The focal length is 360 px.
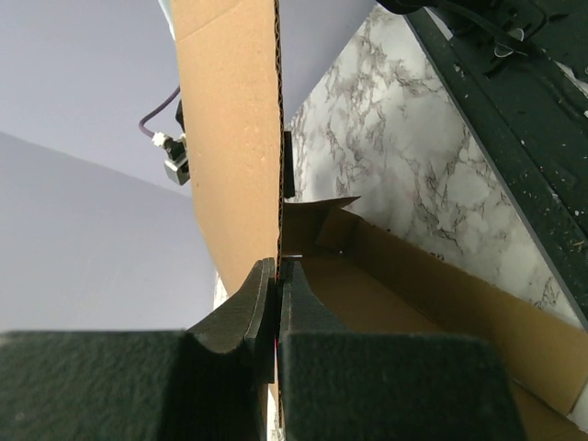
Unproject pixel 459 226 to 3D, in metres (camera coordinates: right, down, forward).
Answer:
(0.164, 0.001, 0.361)

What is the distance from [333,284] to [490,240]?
17.2cm

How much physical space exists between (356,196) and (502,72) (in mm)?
213

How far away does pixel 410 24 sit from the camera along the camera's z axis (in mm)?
545

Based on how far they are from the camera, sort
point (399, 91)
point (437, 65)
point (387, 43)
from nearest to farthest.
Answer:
point (437, 65), point (399, 91), point (387, 43)

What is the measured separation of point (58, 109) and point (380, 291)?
2.745 feet

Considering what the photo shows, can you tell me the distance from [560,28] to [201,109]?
13.17 inches

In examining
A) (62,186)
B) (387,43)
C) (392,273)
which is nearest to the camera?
(392,273)

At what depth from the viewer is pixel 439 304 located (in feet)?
1.17

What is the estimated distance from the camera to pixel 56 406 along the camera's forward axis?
0.098 ft

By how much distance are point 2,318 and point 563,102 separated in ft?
2.90

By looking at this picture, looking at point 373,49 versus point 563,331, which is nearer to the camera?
point 563,331

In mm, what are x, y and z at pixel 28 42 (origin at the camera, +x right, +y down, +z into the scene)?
(-529, -359, 702)

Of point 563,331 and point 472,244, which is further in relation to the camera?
point 472,244

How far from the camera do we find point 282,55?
2.485 feet

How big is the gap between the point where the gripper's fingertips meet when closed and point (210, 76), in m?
0.14

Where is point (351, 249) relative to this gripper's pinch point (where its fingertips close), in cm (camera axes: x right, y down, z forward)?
(8.0, 1.4, 33.7)

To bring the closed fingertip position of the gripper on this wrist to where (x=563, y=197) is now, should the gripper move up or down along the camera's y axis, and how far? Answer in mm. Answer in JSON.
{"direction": "up", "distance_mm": 41}

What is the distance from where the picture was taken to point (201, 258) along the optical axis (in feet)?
3.19

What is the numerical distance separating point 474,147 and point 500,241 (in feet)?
0.36

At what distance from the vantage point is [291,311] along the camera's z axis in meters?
0.09

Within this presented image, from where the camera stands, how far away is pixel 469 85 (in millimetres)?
407

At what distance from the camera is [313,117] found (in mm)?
737

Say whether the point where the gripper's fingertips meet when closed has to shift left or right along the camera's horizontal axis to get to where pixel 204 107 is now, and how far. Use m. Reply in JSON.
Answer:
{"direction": "left", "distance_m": 0.059}

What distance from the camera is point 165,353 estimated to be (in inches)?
1.37

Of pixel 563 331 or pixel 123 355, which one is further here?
pixel 563 331

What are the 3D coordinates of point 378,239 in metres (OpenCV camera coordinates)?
(0.101, 0.018, 0.444)
